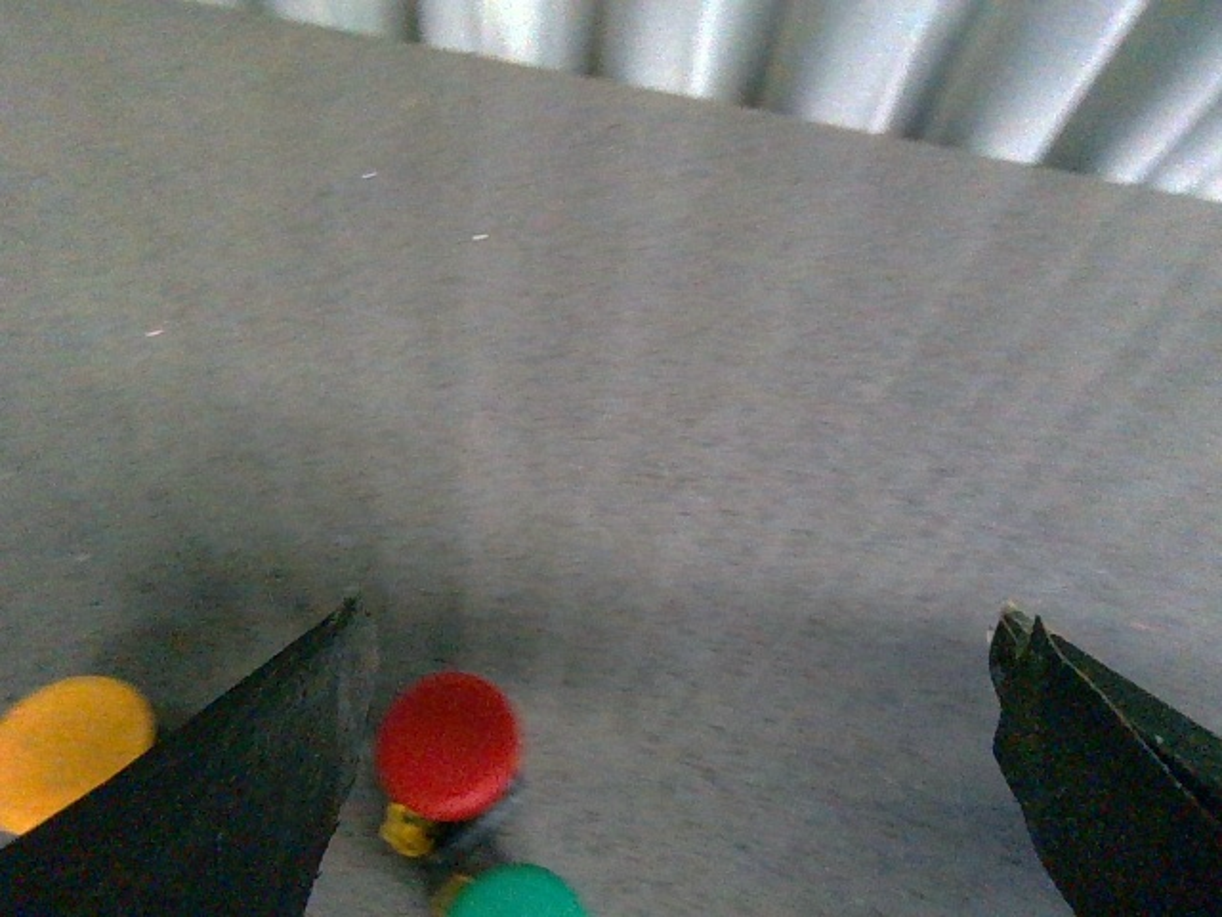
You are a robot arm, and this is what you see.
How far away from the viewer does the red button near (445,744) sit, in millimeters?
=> 195 millimeters.
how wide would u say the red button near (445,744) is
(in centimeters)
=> 3.7 centimeters.
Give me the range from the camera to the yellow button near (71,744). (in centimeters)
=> 18.6 centimeters.
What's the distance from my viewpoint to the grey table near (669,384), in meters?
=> 0.383 meters.
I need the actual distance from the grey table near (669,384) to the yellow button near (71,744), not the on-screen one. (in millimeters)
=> 278 millimeters.
